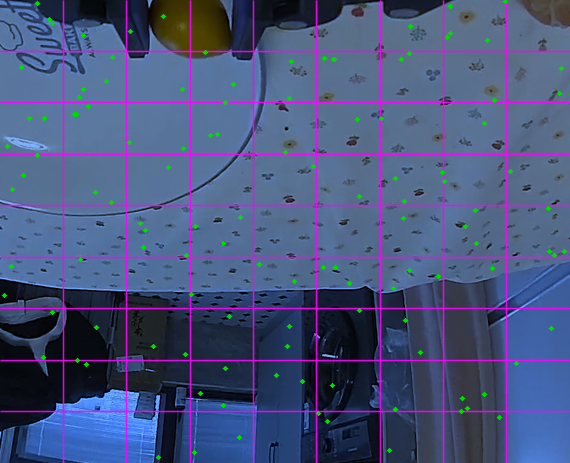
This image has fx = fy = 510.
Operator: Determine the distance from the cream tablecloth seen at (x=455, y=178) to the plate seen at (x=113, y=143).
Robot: About 20.8 centimetres.
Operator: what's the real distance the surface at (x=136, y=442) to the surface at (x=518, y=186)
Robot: About 258.9 centimetres.
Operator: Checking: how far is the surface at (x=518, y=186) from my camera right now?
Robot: About 32.7 centimetres.
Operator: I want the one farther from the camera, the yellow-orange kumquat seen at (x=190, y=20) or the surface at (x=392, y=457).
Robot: The surface at (x=392, y=457).
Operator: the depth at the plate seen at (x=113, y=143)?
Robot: About 24.7 centimetres.
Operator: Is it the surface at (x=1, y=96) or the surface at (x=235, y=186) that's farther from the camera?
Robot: The surface at (x=235, y=186).
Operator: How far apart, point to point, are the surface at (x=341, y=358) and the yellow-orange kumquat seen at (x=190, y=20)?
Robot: About 172.9 centimetres.
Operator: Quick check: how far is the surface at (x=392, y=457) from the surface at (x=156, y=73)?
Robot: About 144.9 centimetres.
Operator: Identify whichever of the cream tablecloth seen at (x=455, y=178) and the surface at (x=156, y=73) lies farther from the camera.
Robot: The cream tablecloth seen at (x=455, y=178).
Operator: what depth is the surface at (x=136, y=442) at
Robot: About 246.0 centimetres.
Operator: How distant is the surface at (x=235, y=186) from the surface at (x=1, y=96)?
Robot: About 15.0 centimetres.
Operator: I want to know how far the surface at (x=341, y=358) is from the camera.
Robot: About 176.3 centimetres.
